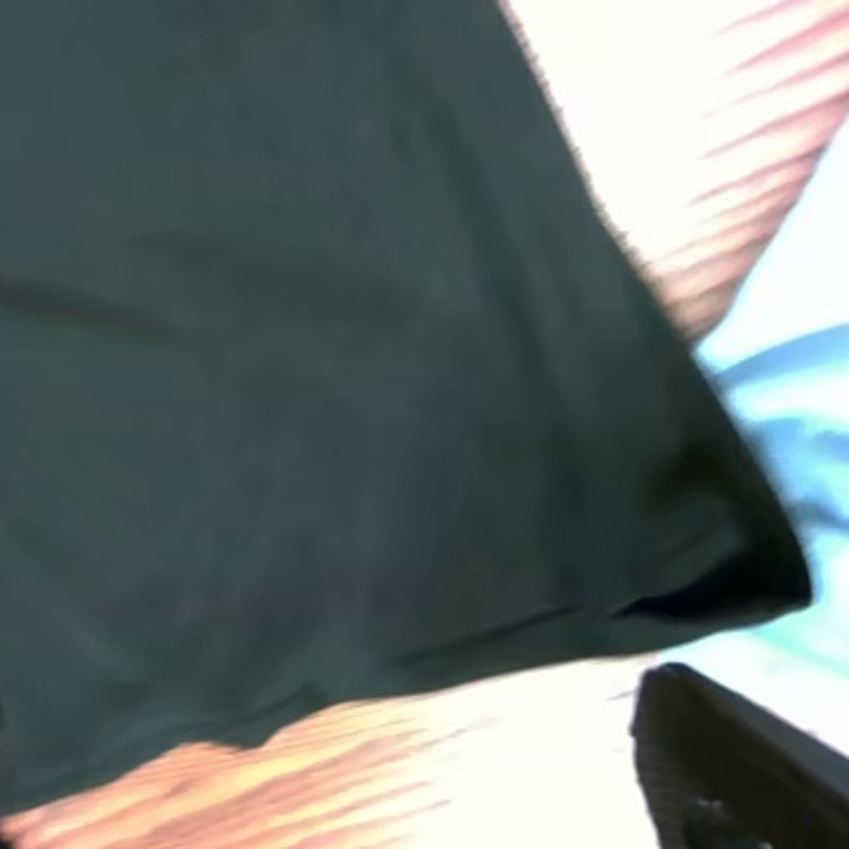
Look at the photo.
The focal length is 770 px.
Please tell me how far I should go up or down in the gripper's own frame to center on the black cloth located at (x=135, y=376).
down 25 millimeters

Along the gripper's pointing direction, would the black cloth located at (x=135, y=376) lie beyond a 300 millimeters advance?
nope

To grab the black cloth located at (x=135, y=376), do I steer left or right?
left

